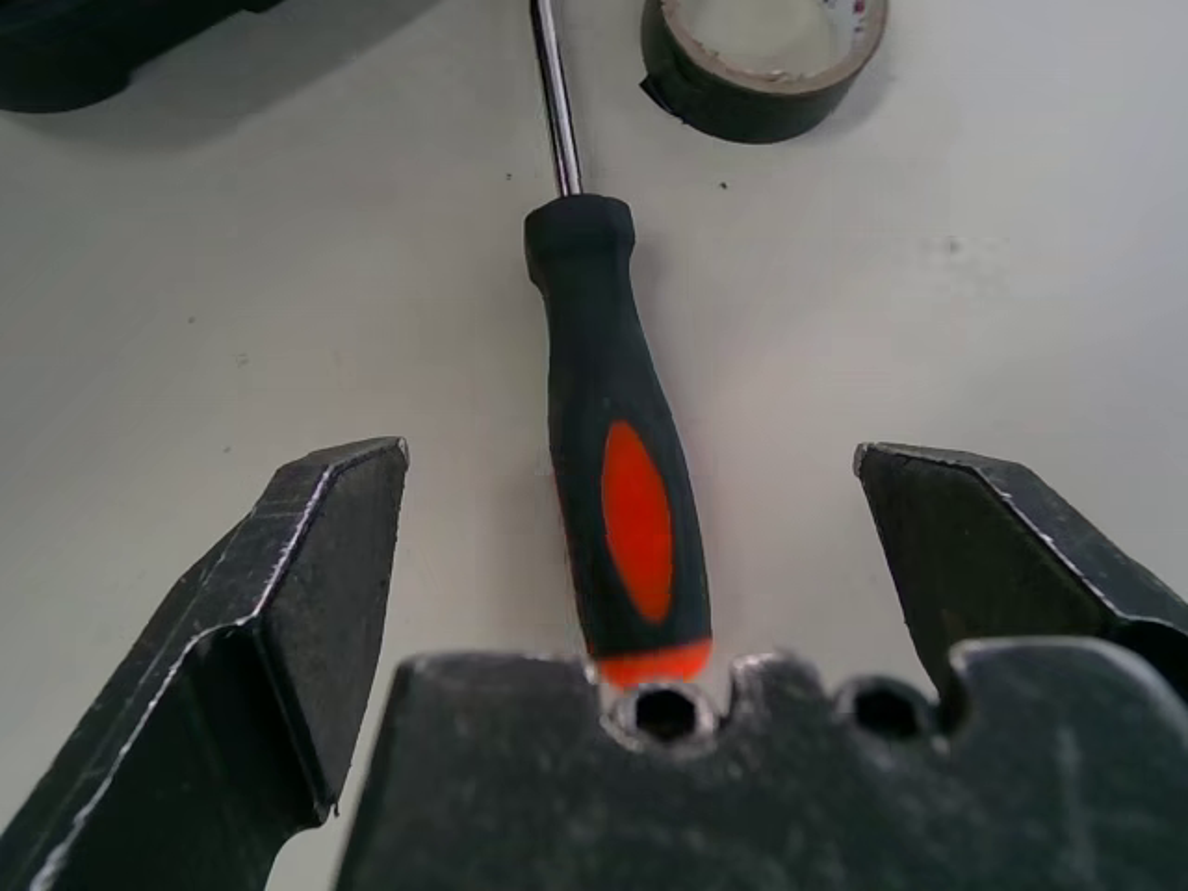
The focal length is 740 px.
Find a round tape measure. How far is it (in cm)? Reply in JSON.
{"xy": [745, 75], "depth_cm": 14.2}
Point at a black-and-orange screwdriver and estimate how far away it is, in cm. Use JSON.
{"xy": [637, 561], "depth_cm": 12.7}
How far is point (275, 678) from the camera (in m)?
0.060
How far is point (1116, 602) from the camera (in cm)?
6.0
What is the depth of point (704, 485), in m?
0.135
